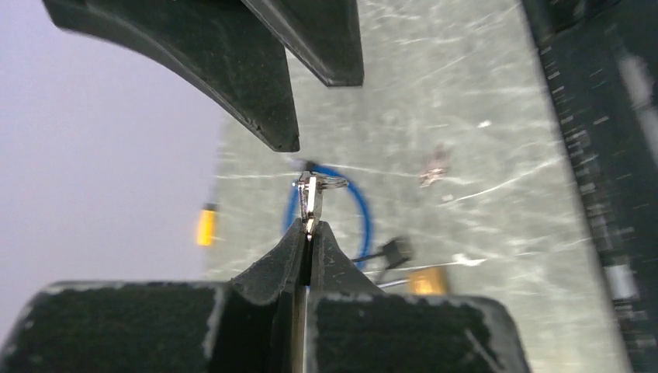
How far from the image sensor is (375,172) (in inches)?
20.80

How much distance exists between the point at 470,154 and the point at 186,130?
65.7cm

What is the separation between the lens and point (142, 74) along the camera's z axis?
75.4cm

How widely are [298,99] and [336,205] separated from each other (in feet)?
0.916

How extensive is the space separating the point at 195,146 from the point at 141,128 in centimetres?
13.0

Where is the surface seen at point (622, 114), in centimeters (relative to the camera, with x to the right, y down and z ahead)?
(30.3, -7.6, 34.1)

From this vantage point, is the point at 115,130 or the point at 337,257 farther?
the point at 115,130

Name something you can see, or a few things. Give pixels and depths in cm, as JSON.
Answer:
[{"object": "key", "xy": [311, 194], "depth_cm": 11.8}]

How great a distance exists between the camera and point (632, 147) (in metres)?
0.329

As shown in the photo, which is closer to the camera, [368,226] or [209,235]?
[368,226]

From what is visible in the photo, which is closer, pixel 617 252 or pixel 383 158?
pixel 617 252

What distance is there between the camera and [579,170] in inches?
13.89

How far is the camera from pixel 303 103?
2.298 feet

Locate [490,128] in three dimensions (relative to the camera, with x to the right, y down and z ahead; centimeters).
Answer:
(20.8, -7.7, 42.9)

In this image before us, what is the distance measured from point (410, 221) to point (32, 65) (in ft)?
2.332

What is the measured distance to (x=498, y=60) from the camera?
0.448 m

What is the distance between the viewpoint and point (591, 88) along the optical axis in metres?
0.366

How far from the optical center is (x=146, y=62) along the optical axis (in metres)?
0.767
